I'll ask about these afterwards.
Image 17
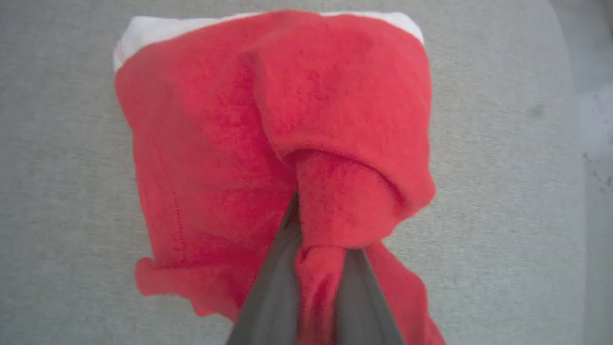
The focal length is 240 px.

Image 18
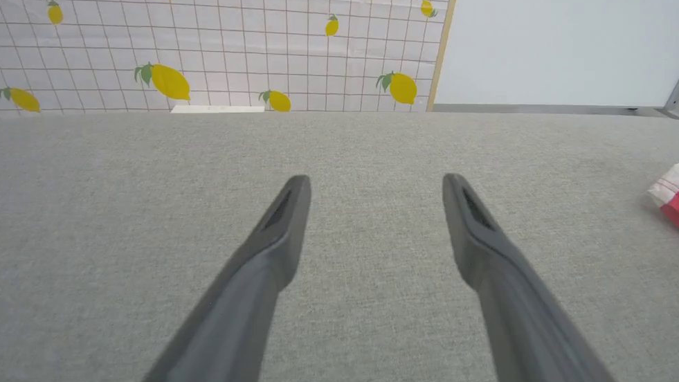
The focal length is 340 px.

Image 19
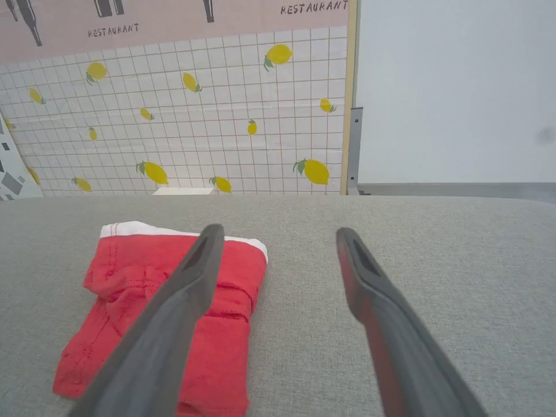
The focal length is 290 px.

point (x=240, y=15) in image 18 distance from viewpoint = 0.771 meters
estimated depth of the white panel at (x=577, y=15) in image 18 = 0.981 meters
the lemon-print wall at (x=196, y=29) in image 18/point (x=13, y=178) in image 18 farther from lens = the lemon-print wall at (x=196, y=29) in image 18
